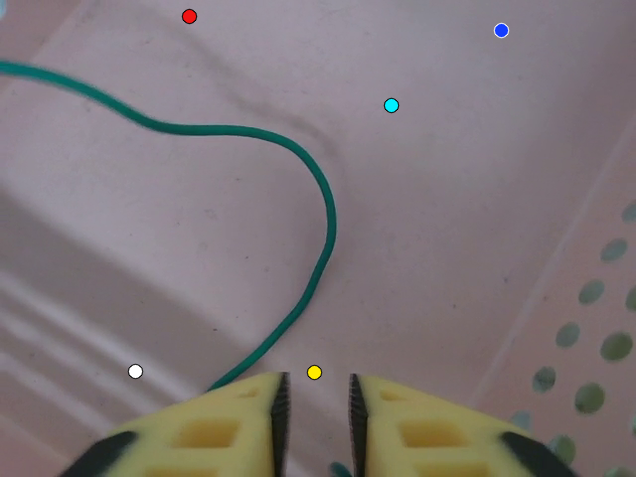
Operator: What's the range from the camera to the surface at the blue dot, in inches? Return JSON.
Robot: {"value_in": 5.7}
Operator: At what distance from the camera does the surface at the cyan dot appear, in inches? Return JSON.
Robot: {"value_in": 5.4}
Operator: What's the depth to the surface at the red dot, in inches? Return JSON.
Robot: {"value_in": 5.4}
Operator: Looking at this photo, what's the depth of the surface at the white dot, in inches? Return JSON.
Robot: {"value_in": 4.9}
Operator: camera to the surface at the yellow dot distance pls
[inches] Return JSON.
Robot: {"value_in": 5.0}
